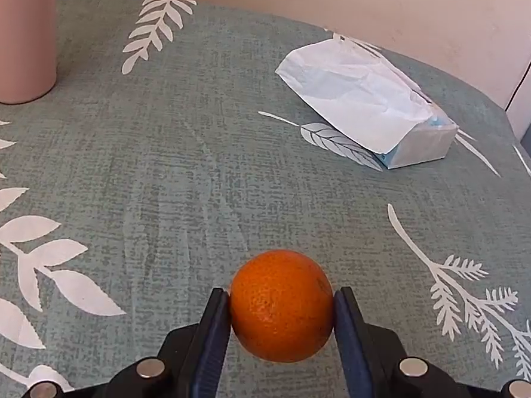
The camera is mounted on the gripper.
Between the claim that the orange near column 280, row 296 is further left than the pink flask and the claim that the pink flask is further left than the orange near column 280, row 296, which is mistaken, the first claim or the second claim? The first claim
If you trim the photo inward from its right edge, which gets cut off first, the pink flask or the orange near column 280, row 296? The orange
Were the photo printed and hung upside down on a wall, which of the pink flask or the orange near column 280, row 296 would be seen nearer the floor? The pink flask
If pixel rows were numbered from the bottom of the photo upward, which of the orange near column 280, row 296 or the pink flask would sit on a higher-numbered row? The pink flask
